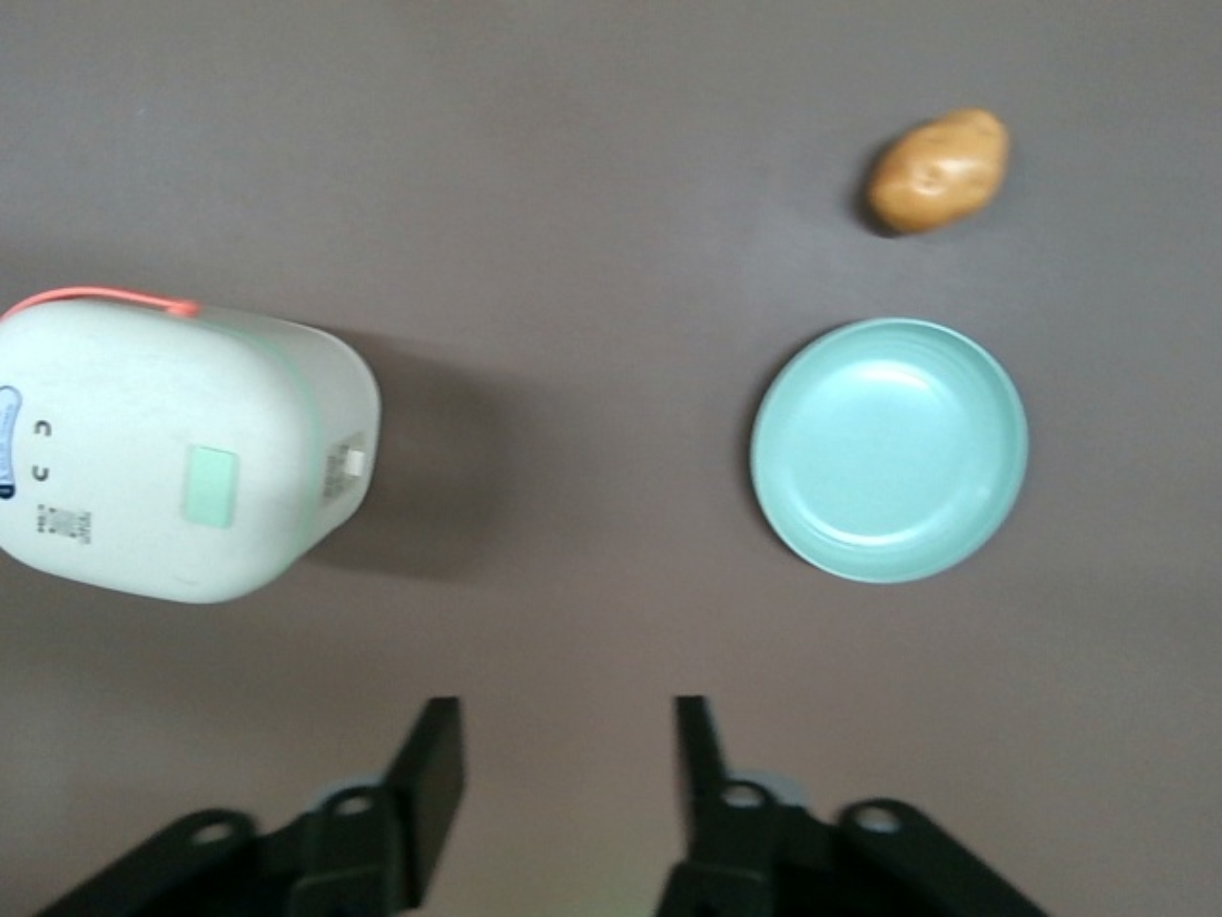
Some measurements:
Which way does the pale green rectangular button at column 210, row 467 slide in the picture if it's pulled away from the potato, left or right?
left
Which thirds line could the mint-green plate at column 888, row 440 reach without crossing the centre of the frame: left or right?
right
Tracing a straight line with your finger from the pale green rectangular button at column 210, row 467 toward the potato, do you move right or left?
right
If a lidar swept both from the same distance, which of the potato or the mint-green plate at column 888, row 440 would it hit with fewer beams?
the potato
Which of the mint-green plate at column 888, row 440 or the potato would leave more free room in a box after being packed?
the potato
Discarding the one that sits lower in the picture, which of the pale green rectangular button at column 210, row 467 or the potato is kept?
the potato
